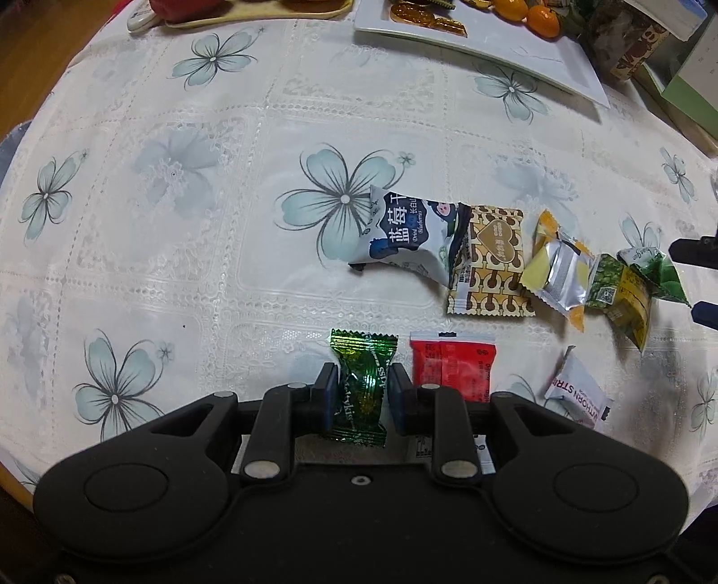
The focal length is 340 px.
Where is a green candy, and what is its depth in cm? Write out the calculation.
Position in the image: (361, 386)
Edge pixels: (351, 443), (364, 332)
Size in pixels = sqrt((364 - 351)^2 + (443 - 332)^2) = 112 px
Real size ≈ 5.4 cm
Depth = focal length * real size / size in pixels = 340 * 5.4 / 112 = 16.4 cm
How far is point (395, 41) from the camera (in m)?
0.222
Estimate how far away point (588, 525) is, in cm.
3.7
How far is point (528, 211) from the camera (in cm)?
19.9
